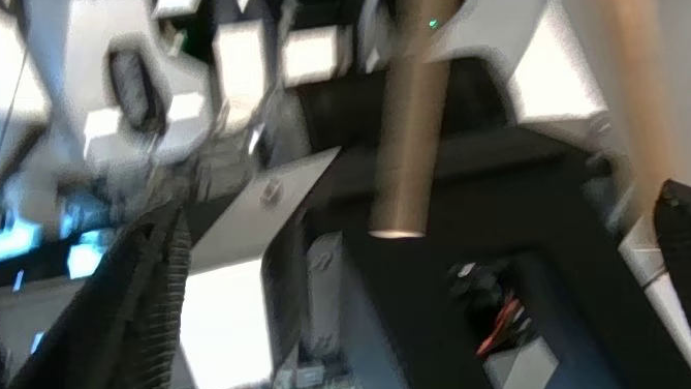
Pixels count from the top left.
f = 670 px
Comparing the spot at (246, 271) and the spot at (207, 78), the more distant object is the spot at (207, 78).
Between the spot at (76, 94) and the spot at (373, 309), the one more in the foreground is the spot at (373, 309).
Along the camera's viewing axis, the spot at (425, 259) is 37 cm out.
In the real scene, the spot at (409, 364) and the spot at (76, 94) are separated by 50 cm, point to point.
The distance separating the spot at (313, 335) and the spot at (373, 309) is roughly 11 cm.
